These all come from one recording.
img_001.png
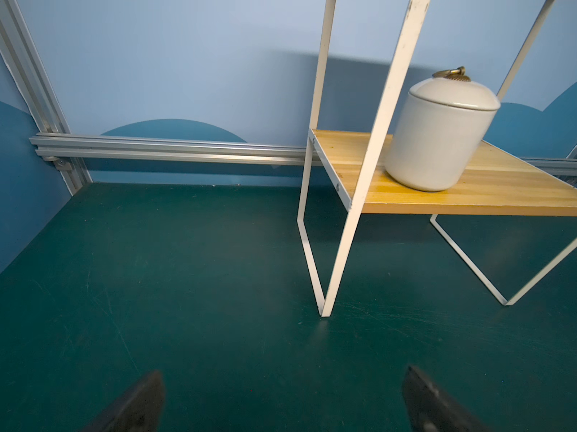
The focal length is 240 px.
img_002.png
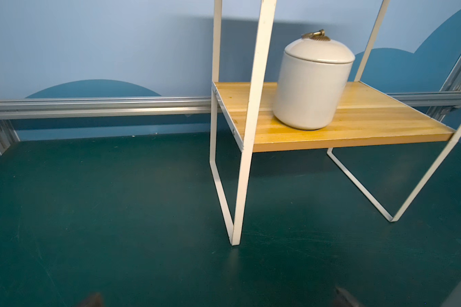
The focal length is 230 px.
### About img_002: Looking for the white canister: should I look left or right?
right

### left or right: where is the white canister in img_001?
right

